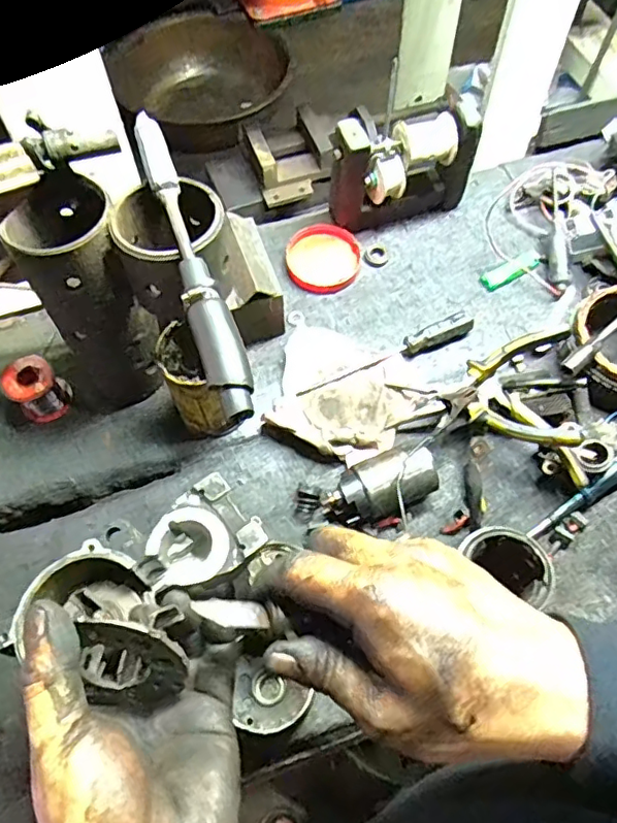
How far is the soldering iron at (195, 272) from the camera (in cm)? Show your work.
Edge pixels: (146, 115), (244, 420)
True size across the line of sight ≈ 22.6 cm
Size in pixels = √((244 - 146)² + (420 - 115)²) = 320 px
Focal length ≈ 590 px
Distance from the camera = focal length × true size / size in pixels = 590 × 22.6 / 320 = 41.7 cm
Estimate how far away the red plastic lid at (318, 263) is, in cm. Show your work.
Edge pixels: (285, 259), (360, 259)
True size across the line of sight ≈ 9.0 cm
Size in pixels = 360 - 285 = 75 px
Distance from the camera = focal length × true size / size in pixels = 590 × 9.0 / 75 = 70.8 cm
